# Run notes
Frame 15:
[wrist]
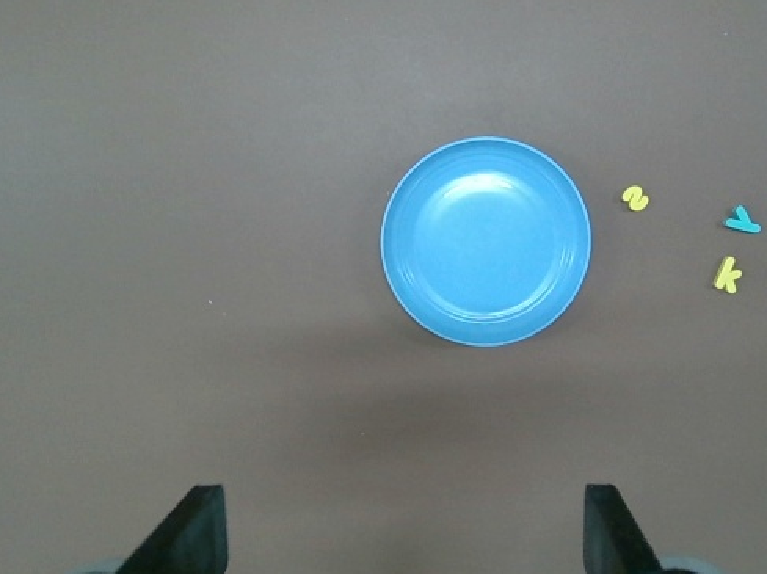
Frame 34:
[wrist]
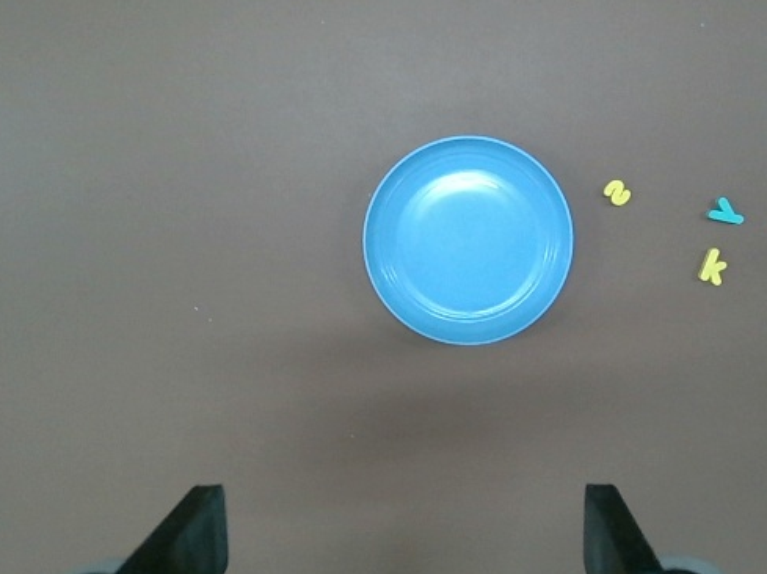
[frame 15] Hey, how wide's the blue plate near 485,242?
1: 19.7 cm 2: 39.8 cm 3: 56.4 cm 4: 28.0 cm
1

